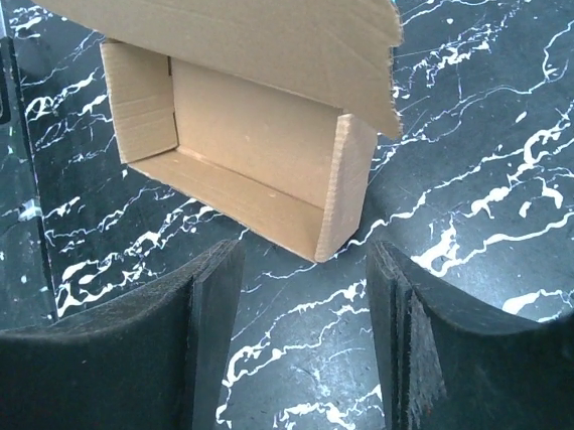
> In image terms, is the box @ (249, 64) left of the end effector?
yes
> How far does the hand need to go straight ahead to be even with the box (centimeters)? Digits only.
7.5
